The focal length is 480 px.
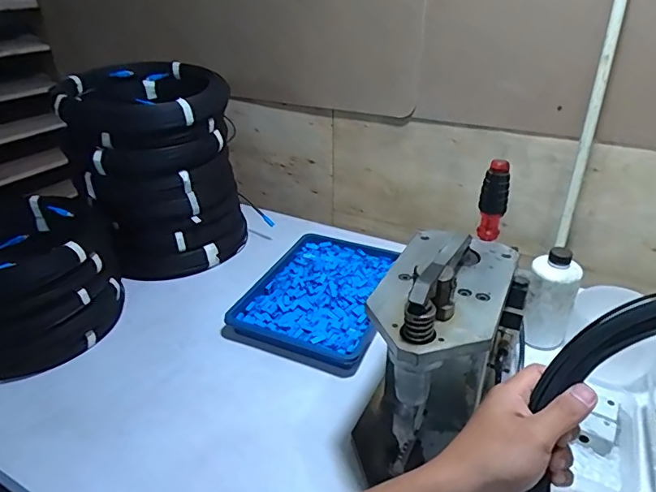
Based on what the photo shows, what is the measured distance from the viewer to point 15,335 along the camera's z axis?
65.0 centimetres

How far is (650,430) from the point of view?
0.601m

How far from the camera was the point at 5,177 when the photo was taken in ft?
4.388

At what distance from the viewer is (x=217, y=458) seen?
59.6 centimetres

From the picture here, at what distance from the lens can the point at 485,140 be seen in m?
0.986

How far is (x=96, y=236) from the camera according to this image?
2.782 feet

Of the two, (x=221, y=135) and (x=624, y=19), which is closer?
(x=624, y=19)

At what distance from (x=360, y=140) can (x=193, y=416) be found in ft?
2.337

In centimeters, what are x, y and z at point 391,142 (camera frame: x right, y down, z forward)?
(14.2, -23.0, 105.9)

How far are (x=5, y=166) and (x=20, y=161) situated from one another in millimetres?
73

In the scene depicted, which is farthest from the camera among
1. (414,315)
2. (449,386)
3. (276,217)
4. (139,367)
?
(276,217)

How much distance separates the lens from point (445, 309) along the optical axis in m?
0.481

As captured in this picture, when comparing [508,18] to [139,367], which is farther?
[508,18]

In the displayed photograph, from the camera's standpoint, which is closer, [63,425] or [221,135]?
[63,425]

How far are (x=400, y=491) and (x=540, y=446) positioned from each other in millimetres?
106

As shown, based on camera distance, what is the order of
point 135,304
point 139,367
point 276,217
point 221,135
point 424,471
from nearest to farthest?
point 424,471, point 139,367, point 135,304, point 221,135, point 276,217

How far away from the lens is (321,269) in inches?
35.86

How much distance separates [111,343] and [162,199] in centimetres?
26.2

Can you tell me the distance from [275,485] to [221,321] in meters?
0.304

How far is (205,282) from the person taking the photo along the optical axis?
926mm

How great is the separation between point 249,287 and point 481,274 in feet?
1.423

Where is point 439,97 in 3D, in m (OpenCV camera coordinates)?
(0.228, -0.305, 0.974)

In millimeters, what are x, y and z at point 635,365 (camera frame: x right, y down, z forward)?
(436, 170, 676)
